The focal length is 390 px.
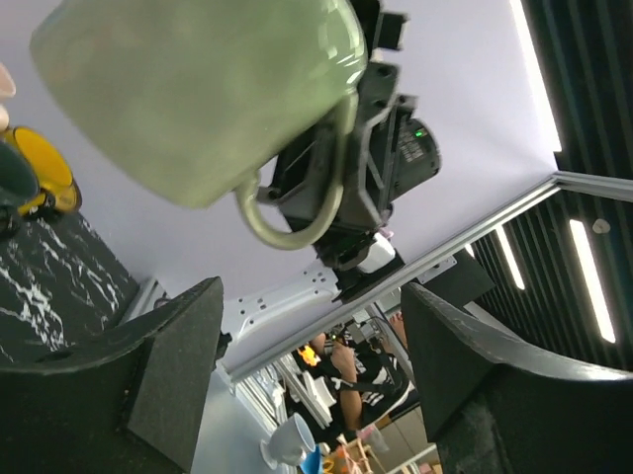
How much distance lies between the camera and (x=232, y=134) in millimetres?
125

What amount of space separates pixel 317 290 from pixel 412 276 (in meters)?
0.418

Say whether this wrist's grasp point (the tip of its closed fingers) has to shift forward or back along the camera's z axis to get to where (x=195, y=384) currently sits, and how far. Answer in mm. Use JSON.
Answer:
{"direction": "back", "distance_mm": 37}

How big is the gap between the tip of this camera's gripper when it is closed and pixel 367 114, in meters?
0.097

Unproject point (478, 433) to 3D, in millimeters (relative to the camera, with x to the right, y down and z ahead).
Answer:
(33, 40, 79)

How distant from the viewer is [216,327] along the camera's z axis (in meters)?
0.136

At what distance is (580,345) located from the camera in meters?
3.446

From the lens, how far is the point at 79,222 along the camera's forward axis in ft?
2.144

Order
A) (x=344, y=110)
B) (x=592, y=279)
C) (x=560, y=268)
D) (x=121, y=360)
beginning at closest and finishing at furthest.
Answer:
1. (x=121, y=360)
2. (x=344, y=110)
3. (x=592, y=279)
4. (x=560, y=268)

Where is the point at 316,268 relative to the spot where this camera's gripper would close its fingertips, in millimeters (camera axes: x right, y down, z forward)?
(1, 23, 442)

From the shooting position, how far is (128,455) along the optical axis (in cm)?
7.4

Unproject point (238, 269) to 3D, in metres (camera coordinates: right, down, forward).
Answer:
(-0.173, 0.062, 0.844)

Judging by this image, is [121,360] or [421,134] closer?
[121,360]

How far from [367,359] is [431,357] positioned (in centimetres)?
170.1

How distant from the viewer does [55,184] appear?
1.984ft

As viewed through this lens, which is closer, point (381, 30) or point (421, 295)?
point (421, 295)

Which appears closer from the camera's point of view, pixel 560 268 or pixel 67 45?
pixel 67 45

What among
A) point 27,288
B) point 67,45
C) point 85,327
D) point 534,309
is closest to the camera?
point 67,45

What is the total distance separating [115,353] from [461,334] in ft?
0.250

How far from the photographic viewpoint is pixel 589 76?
2.197 m

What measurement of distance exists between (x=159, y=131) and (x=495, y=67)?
88.2cm

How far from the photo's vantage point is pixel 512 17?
2.577 ft

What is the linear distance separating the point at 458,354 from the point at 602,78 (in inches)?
107.81

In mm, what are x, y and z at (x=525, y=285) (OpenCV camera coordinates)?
(2130, 464, 3925)

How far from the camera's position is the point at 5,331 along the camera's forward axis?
1.293 feet

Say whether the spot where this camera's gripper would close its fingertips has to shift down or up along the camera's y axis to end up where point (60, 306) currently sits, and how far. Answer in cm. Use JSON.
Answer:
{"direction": "down", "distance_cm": 6.6}

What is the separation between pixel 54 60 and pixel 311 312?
2.719 ft
